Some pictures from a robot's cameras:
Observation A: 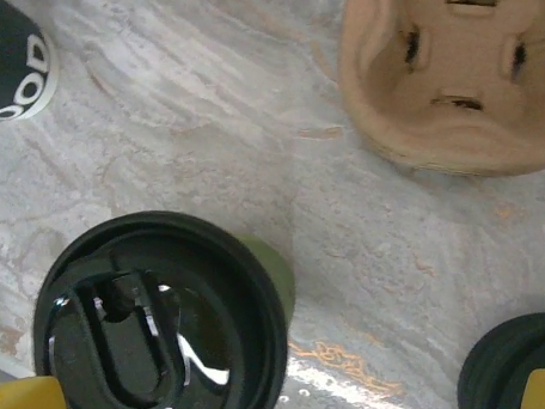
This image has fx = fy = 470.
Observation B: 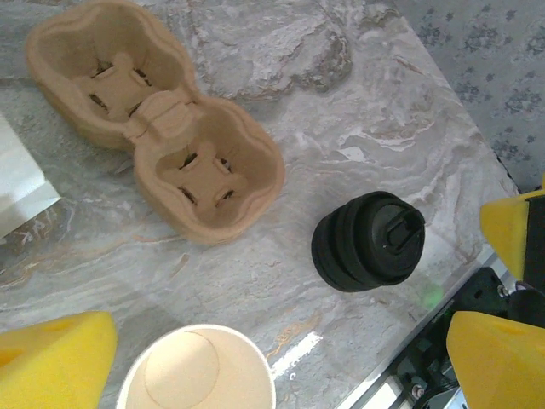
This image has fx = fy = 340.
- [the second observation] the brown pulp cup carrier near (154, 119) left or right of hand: Left
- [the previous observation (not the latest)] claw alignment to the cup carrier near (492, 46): 9.0 centimeters to the right, 5.4 centimeters up
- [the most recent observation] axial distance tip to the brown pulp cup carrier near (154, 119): 18.5 centimeters
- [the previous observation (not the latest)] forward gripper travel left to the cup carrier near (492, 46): 15.0 centimeters
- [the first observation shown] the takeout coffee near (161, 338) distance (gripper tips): 6.0 centimeters
